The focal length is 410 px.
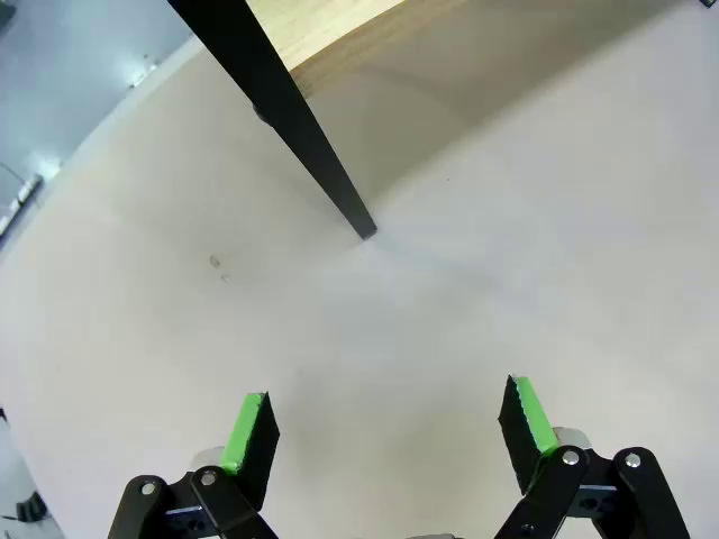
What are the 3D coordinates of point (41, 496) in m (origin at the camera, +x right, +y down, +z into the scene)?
(-0.317, 0.221, 0.269)

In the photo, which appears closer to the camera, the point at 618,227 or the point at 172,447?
the point at 618,227

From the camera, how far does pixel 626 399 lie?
210mm

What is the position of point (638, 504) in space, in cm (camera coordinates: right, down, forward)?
(6.0, 4.9, 6.3)

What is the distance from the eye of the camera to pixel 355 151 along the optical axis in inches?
9.99

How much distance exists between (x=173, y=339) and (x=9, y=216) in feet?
2.64

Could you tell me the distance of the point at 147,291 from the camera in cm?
26.6

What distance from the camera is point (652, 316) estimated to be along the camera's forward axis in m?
0.21

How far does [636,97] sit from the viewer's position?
22.8 cm

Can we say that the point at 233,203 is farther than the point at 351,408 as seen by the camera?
Yes

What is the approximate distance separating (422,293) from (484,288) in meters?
0.04

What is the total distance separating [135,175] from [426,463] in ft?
0.96

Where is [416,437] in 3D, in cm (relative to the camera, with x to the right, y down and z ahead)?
(3.4, 9.6, 22.8)

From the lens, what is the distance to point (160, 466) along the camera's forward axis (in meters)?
0.25

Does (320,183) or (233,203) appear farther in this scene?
(233,203)

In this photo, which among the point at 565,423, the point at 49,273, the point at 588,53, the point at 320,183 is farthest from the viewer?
the point at 49,273

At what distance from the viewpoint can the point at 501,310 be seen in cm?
22.9

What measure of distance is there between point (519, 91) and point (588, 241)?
0.11 meters

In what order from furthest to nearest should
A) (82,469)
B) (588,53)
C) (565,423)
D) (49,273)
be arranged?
1. (49,273)
2. (82,469)
3. (588,53)
4. (565,423)

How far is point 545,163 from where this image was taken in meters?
0.23

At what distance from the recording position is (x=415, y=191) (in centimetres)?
24.5

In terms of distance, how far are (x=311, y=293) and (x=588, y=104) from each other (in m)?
0.23

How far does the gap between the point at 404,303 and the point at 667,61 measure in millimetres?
292
